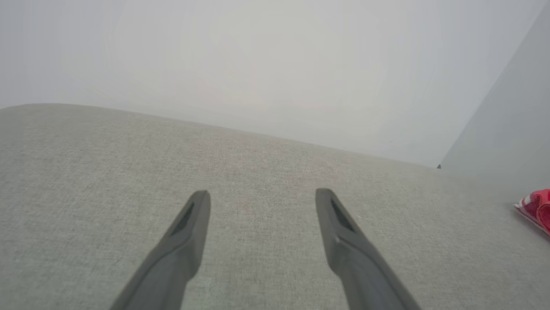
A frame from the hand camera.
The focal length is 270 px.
1. Find the distance between the spot at pixel (252, 85) and the camera. (in cm) Reply in plain English.
56.2 cm, roughly.
2. What distance separates the spot at pixel (249, 296) from the camera, in cm? Reply in plain English.
Around 17.3 cm.
3. Out of the spot at pixel (441, 202) and the spot at pixel (62, 190), which one is the farther away? Reply in plain English.
The spot at pixel (441, 202).
